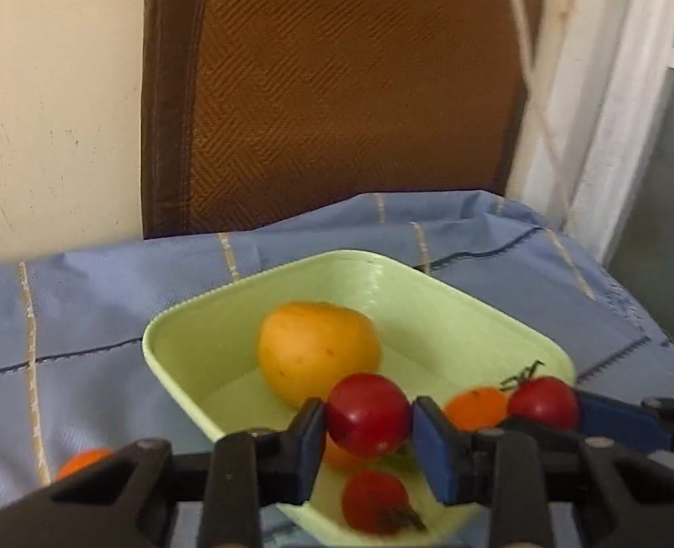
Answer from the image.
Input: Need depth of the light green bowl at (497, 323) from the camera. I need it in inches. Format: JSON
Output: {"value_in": 10.9}
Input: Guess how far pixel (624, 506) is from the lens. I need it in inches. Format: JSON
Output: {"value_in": 2.5}
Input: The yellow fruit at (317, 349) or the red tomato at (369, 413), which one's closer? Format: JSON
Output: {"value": "red tomato"}
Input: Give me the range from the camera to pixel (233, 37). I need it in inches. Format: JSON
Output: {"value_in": 12.3}
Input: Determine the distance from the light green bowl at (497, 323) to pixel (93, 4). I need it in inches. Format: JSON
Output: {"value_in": 13.2}
